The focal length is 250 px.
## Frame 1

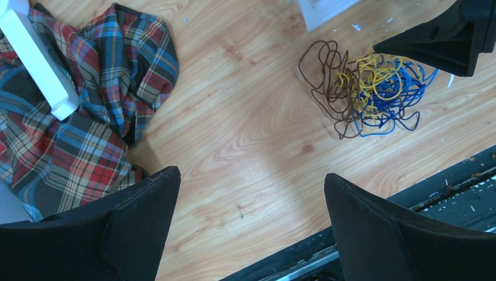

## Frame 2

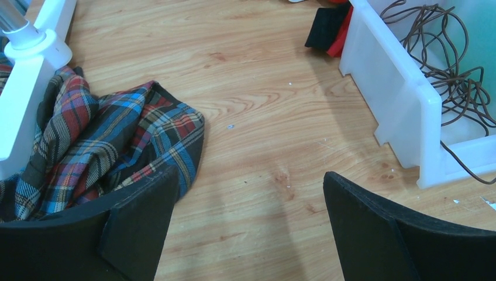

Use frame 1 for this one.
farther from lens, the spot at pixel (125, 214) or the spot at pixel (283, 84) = spot at pixel (283, 84)
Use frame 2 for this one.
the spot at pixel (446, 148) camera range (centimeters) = 17.2
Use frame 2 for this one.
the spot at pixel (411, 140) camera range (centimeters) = 19.1
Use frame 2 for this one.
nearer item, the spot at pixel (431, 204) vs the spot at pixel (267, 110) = spot at pixel (431, 204)
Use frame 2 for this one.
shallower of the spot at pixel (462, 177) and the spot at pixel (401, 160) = spot at pixel (462, 177)
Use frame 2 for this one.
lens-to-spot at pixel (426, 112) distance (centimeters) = 16.3
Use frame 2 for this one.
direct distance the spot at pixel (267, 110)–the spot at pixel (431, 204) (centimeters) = 16.7
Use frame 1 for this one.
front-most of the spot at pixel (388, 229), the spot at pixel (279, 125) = spot at pixel (388, 229)
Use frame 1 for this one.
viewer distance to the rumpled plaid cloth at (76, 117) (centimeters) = 30.7
